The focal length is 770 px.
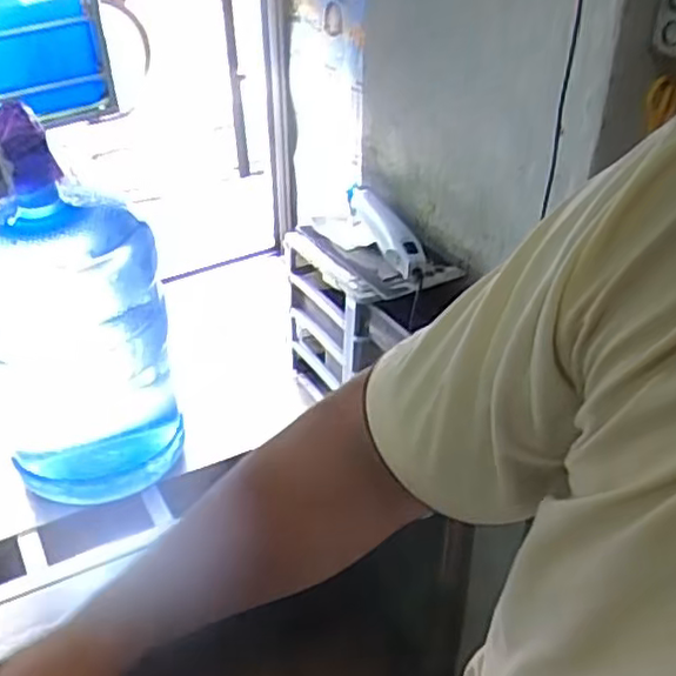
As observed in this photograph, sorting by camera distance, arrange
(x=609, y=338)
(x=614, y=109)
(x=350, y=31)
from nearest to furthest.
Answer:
(x=609, y=338) < (x=614, y=109) < (x=350, y=31)

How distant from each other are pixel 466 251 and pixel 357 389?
669mm

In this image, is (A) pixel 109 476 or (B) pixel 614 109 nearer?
(B) pixel 614 109

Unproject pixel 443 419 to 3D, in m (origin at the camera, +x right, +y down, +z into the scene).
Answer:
(0.051, 0.040, 0.388)

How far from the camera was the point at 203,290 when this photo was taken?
5.634 ft

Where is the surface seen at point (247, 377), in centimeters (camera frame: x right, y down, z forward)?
(-22.6, 10.0, 190.1)

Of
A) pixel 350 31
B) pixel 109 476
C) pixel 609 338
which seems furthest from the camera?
pixel 350 31

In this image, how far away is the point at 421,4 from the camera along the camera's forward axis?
950 mm

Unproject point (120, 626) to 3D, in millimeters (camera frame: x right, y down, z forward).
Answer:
(-134, 178, 459)

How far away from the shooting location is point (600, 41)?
0.786 meters

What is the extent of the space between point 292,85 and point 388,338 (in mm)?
665

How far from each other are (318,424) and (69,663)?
0.694 feet

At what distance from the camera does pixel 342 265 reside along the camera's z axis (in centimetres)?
110.3

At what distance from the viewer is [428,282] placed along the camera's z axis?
1075mm

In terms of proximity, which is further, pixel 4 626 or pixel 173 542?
pixel 4 626

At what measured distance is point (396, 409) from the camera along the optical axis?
0.417 meters

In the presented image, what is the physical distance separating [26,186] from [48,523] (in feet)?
1.579

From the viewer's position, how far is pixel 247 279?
1735 mm

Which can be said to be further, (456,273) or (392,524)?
(456,273)

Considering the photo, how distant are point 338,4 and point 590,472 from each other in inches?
47.16

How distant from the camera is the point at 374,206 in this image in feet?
3.931

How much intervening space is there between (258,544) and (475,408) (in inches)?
6.60

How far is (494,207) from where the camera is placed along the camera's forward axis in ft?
3.344
